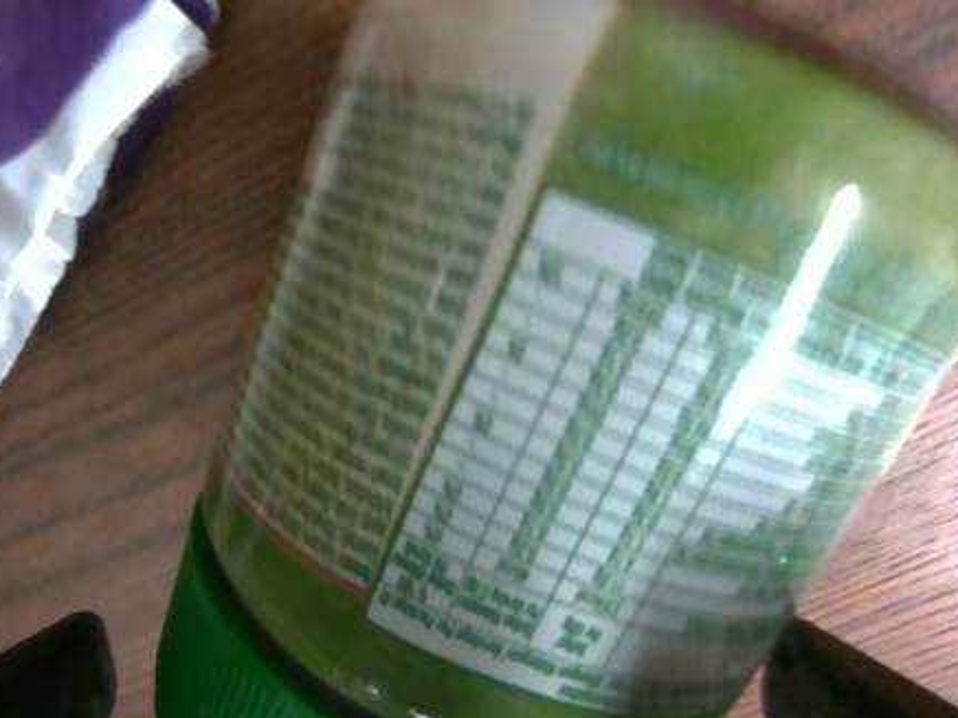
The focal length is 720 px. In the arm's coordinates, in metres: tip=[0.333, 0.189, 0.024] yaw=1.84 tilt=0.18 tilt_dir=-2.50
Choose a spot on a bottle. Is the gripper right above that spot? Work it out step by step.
Bottle: pixel (649, 249)
Going straight down, the gripper lands at: (448, 539)
Gap right in the image ≈ 0.016 m
Gap up in the image ≈ 0.056 m
Image right, in the arm's axes = (cos(yaw), sin(yaw)) = (cos(1.84), sin(1.84)) = (-0.266, 0.964)
Image up, in the arm's axes = (-sin(yaw), cos(yaw)) = (-0.964, -0.266)
Move = gap right × image right + gap up × image up = 0.016 × (-0.266, 0.964) + 0.056 × (-0.964, -0.266) = (-0.058, 0.001) m
Target = tip + move = (0.333, 0.189) + (-0.058, 0.001) = (0.275, 0.190) m
Length of the move = √((-0.058)² + 0.001²) = 0.058 m
Lined up (within 0.02 m)? 0.058 ≥ 0.02, so no
